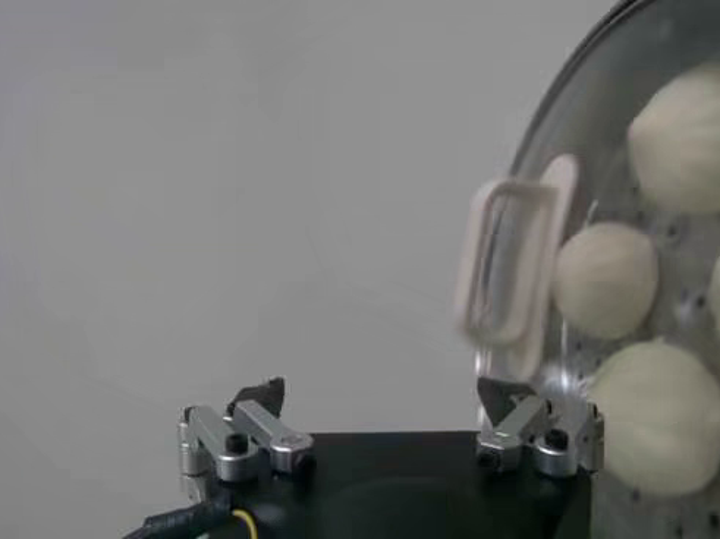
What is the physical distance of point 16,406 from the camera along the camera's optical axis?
0.58 m

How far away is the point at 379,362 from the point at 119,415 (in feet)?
1.08

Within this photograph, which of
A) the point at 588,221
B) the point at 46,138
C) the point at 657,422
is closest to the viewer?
the point at 657,422

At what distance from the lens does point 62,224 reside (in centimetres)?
57.2

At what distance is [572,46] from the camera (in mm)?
580

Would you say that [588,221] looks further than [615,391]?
Yes

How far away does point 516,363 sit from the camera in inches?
14.91

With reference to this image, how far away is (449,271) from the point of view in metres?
0.60

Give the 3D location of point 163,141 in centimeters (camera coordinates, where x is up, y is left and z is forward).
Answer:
(15.2, 23.3, 56.9)

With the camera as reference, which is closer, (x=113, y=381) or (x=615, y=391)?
(x=615, y=391)

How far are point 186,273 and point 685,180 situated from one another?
506 mm

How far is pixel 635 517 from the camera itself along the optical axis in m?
0.27

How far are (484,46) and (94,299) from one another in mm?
559

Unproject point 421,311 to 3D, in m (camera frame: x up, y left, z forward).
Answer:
(-0.052, -0.077, 0.602)

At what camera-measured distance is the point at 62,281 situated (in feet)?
1.89

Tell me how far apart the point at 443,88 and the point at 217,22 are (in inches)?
10.82

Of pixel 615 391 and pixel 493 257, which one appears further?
pixel 493 257

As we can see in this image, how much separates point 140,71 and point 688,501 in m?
0.64

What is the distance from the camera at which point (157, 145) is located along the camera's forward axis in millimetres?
569

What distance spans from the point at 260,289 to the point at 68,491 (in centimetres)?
35.6

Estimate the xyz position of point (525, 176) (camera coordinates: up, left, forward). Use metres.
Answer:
(0.072, -0.128, 0.374)

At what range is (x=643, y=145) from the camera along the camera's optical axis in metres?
0.27

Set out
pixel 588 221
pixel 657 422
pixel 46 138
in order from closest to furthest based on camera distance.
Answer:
pixel 657 422
pixel 588 221
pixel 46 138
